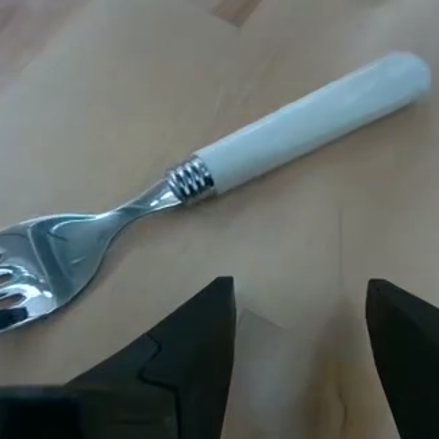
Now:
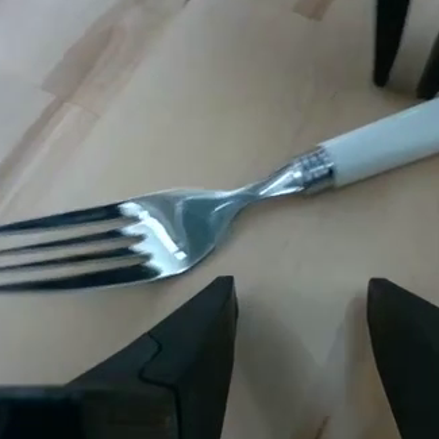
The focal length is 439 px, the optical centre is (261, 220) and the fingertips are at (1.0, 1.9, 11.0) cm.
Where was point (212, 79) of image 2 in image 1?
[115, 77]
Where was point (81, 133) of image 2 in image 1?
out of view
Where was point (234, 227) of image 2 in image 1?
[113, 252]
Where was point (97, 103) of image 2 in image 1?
out of view
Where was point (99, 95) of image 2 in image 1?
out of view
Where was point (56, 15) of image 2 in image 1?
out of view
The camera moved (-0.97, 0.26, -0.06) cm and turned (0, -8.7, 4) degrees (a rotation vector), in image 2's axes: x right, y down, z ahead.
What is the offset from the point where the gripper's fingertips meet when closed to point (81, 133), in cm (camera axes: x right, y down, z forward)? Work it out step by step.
Same point in image 1: out of view, so can't triangulate
Depth ≈ 12.6 cm
Right of the camera = (x - centre x) * depth / focal length = (81 - 261) * 12.6 / 439 = -5.2 cm
Down from the camera = (y - centre y) * depth / focal length = (133 - 220) * 12.6 / 439 = -2.5 cm
From the fingertips = (right, down, depth) - fingertips = (-5.2, -2.5, 12.6) - (1.0, 1.9, 11.0) = (-6.2, -4.4, 1.6) cm
Is that point where the fingertips would close? no
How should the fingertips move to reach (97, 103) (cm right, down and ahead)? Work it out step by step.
Same point in image 1: out of view, so can't triangulate
Depth ≈ 12.9 cm
Right of the camera = (x - centre x) * depth / focal length = (97 - 261) * 12.9 / 439 = -4.8 cm
Down from the camera = (y - centre y) * depth / focal length = (103 - 220) * 12.9 / 439 = -3.4 cm
From the fingertips = (right, down, depth) - fingertips = (-4.8, -3.4, 12.9) - (1.0, 1.9, 11.0) = (-5.8, -5.3, 1.9) cm
Is that point where the fingertips would close? no
